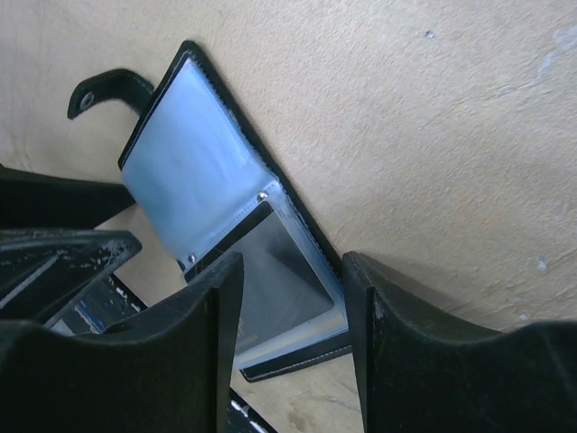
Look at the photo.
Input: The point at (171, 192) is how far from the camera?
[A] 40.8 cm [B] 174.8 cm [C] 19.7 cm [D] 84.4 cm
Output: C
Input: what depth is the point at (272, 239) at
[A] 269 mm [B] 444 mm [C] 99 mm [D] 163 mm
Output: D
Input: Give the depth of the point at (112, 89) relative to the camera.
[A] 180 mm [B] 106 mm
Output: A
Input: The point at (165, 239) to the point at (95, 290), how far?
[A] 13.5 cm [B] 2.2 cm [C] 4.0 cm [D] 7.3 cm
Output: A
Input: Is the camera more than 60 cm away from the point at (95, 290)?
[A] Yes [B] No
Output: B
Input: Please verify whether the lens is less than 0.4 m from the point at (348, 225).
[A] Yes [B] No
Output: A
